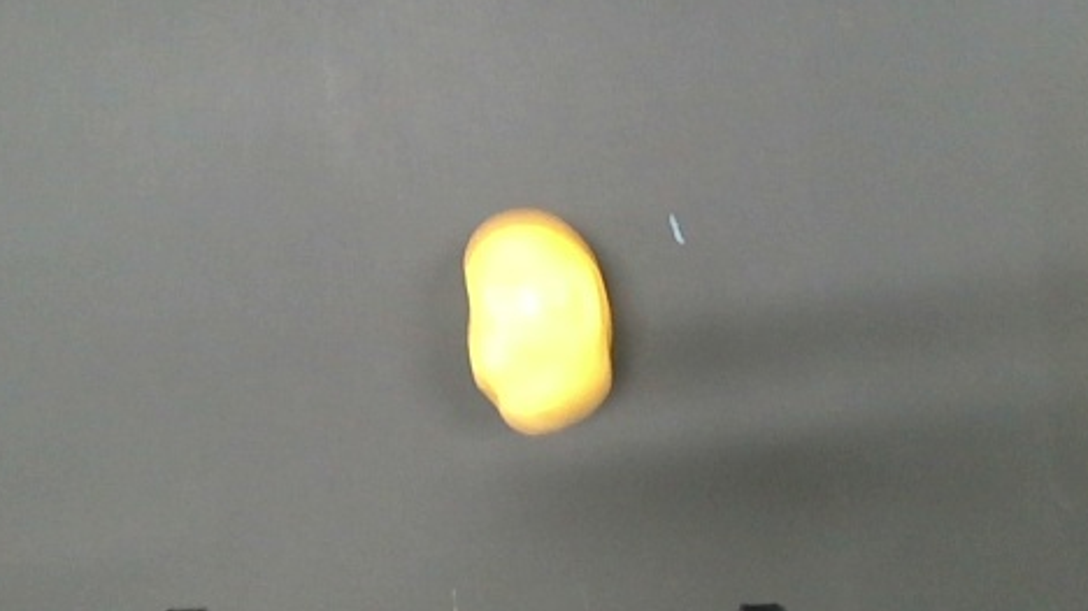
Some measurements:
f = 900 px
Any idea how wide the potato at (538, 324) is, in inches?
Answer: 2.5
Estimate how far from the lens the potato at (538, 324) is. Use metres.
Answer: 0.394
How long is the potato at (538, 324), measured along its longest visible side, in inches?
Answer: 4.0
